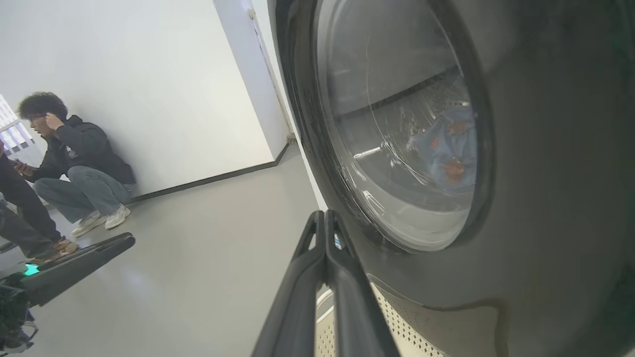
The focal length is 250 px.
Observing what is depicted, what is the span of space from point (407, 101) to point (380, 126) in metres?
0.058

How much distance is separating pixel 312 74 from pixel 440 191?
10.76 inches

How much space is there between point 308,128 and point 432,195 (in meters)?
0.233

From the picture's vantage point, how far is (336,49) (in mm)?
349

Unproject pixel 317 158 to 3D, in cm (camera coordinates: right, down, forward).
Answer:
(0.4, -3.7, 45.4)

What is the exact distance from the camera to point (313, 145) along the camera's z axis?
447mm

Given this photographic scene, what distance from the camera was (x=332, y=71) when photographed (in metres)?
0.373

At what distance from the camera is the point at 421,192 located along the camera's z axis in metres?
0.382

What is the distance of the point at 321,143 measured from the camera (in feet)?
1.438

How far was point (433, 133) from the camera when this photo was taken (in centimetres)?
39.2

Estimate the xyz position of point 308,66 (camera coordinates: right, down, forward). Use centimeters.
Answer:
(-1.1, -17.7, 37.9)

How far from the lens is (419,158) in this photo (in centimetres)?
40.5

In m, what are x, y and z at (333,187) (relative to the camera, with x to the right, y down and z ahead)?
(0.033, 0.016, 0.449)

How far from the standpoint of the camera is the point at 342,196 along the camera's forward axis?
43.6 cm

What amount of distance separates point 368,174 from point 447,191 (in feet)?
0.413

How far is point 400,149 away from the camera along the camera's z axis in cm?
42.4
